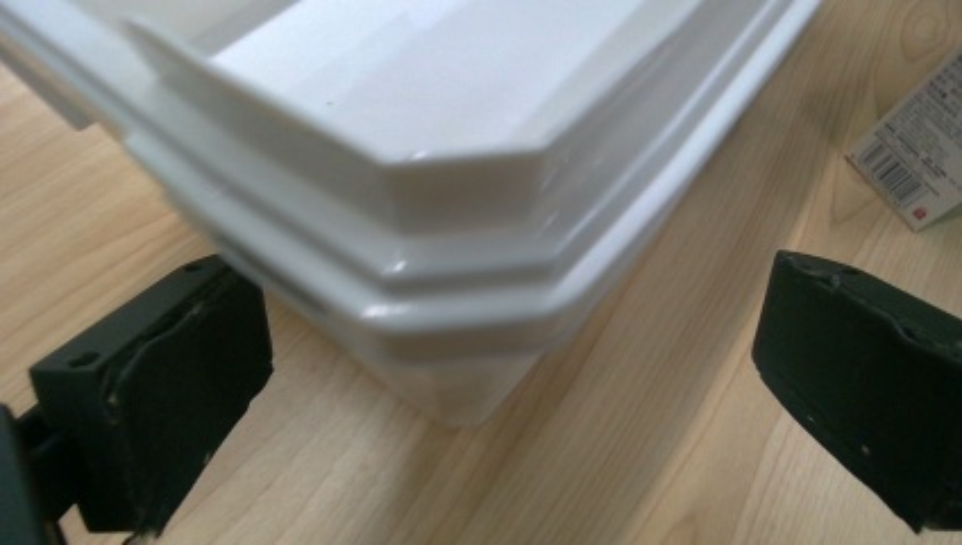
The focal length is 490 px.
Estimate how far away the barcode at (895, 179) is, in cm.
20.2
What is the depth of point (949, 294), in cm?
19.8
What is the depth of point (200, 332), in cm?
6.7
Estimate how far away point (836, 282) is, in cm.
6.6
